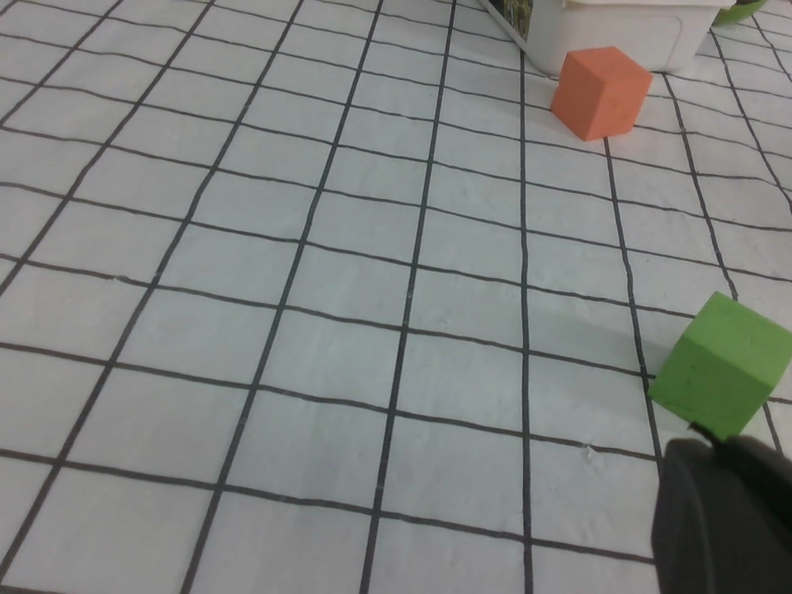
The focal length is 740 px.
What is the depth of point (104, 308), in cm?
27.5
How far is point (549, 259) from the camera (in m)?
0.336
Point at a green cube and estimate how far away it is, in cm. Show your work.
Location: (734, 349)
Edges: (691, 421), (756, 313)
Apparent span = √((756 − 691)² + (421 − 313)²) = 126 px
Actual span ≈ 4.6 cm
Depth = focal length × actual span / apparent span = 740 × 4.6 / 126 = 27.0 cm
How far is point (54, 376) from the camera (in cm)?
25.1
